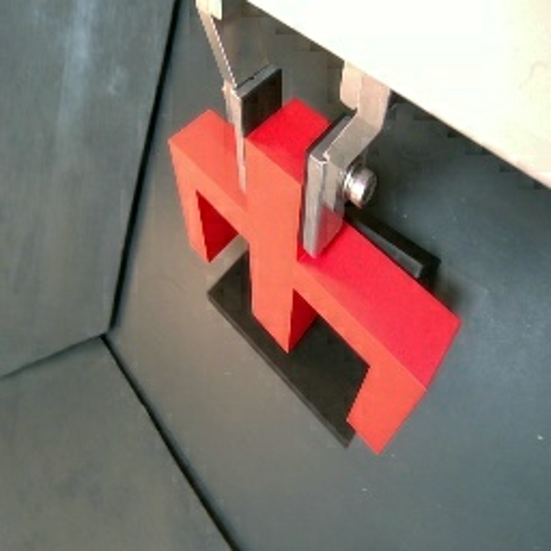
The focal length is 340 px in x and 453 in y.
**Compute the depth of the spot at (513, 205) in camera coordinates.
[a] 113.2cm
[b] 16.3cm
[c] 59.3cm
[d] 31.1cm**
b

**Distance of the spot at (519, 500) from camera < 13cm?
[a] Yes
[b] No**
b

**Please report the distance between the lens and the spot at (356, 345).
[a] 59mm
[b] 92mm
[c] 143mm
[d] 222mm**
c

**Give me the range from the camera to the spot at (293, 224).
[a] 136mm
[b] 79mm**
a

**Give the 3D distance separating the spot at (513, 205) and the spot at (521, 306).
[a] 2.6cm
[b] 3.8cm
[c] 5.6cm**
b

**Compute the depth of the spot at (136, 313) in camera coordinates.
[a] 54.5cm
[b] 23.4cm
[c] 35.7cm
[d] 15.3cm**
c

